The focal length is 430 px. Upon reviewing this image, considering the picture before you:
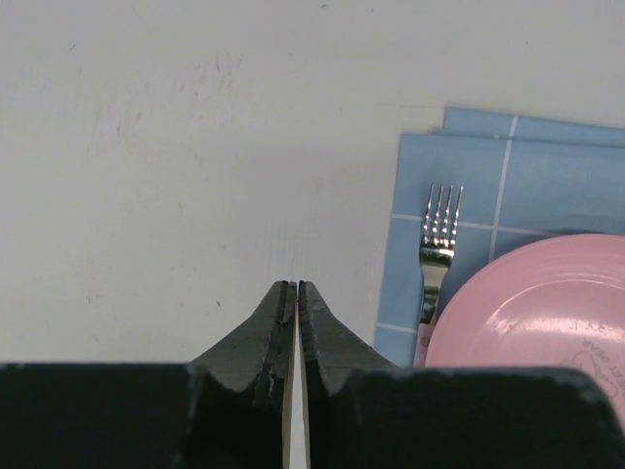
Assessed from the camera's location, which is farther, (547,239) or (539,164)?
(539,164)

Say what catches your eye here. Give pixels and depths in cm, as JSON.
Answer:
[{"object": "plate", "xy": [583, 342], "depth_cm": 28.1}, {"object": "fork", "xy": [438, 234], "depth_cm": 31.3}]

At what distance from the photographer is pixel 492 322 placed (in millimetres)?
291

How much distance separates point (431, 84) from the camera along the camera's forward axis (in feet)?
1.051

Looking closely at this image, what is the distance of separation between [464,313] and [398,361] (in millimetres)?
64

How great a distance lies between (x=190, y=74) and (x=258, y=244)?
0.163 metres

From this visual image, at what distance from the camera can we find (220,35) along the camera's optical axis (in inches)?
14.40

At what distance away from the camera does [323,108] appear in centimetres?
34.0

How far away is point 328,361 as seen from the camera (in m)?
0.078

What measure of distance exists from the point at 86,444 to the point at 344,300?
12.03 inches

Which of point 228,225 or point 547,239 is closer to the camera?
point 547,239

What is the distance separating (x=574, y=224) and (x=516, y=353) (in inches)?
3.82

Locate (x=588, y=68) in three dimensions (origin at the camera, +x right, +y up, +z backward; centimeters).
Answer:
(19.5, 11.6, -29.4)

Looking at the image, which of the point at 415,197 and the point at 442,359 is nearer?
the point at 442,359

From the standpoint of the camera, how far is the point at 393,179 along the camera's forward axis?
32.5 cm

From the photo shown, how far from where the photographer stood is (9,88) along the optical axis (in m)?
0.422

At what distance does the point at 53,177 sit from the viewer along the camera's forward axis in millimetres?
405

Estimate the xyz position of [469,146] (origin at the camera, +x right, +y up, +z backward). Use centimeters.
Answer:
(11.7, 6.6, -31.0)
